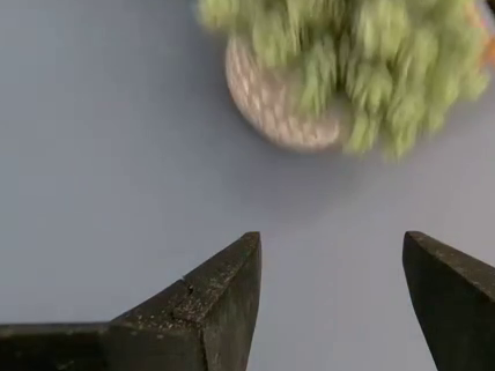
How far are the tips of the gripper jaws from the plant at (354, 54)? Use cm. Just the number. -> 8.7
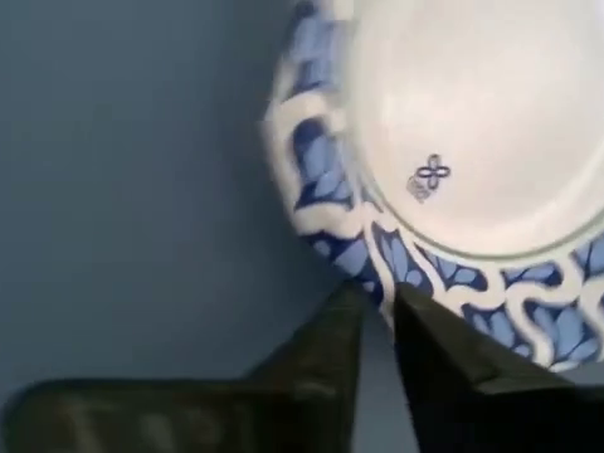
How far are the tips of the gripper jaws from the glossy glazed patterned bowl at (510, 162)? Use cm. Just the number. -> 7.4
